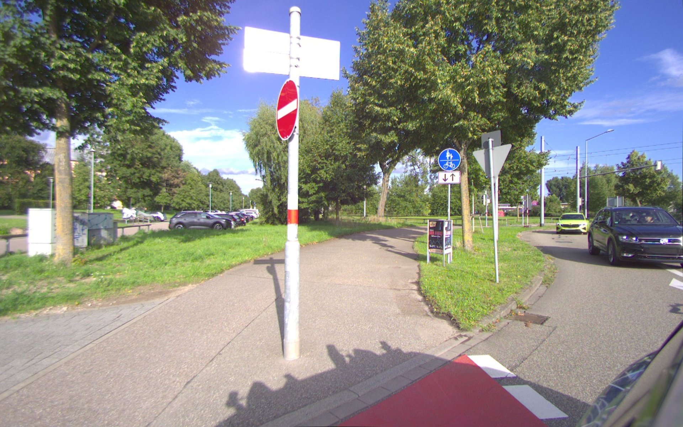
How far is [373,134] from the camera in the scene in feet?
34.4

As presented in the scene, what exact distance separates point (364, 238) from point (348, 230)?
130 inches

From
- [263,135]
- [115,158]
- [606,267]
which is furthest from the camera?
[115,158]

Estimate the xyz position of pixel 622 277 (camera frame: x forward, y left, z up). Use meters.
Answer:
(7.99, -6.46, -1.48)

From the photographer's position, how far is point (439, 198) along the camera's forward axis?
75.6 metres

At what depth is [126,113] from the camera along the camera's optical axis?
7.62 meters

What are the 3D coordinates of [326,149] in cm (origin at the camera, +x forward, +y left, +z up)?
(2408, 74, 395)

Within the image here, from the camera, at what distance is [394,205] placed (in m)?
78.2

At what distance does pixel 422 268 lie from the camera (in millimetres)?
8889

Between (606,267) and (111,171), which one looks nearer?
(606,267)

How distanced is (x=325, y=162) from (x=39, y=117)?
1829 centimetres

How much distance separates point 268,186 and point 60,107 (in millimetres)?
22093

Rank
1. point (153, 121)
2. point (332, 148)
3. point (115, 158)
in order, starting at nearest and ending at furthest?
point (153, 121) → point (332, 148) → point (115, 158)

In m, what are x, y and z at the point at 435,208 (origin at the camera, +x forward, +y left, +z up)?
(77.72, -21.66, 0.23)

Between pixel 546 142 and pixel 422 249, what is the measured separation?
28690 millimetres

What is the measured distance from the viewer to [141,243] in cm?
1299

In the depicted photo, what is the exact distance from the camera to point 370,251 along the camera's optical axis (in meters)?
12.4

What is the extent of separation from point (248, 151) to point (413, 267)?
2429 centimetres

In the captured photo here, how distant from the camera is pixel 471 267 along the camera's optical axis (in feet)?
27.9

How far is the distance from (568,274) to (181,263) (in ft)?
30.6

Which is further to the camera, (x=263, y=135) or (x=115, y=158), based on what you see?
(x=115, y=158)

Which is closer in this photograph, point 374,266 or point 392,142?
point 374,266

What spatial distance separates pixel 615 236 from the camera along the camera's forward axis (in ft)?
33.5
